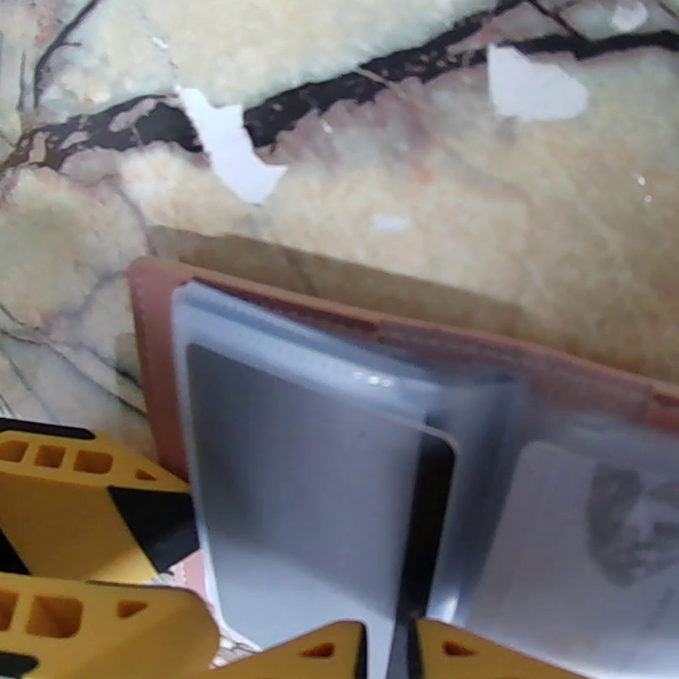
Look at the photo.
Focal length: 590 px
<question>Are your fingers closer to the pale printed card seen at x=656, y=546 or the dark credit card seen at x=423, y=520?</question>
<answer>The dark credit card.</answer>
